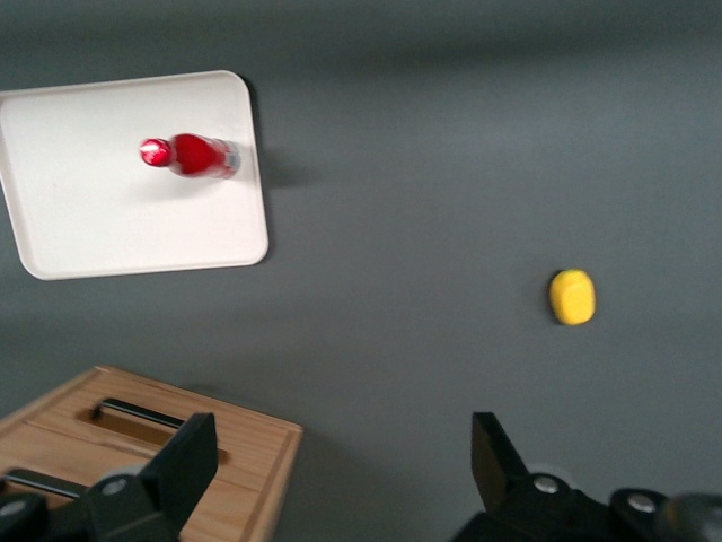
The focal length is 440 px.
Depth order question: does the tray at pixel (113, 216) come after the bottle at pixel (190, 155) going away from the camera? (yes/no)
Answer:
Yes.
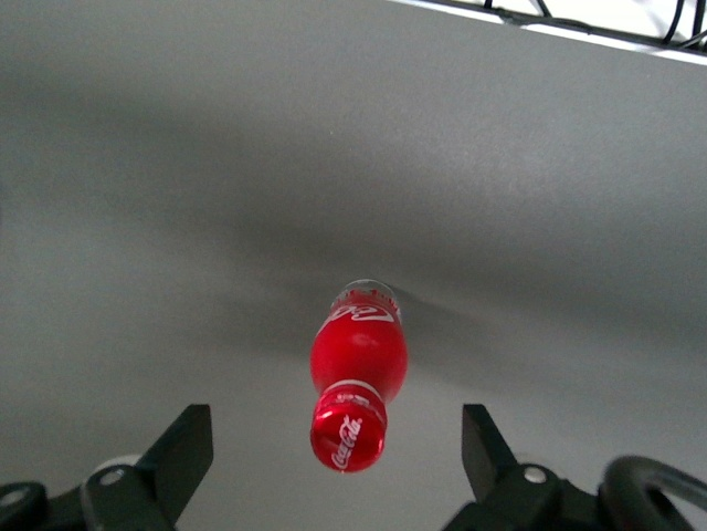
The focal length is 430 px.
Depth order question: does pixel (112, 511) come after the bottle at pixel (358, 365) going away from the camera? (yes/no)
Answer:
No.
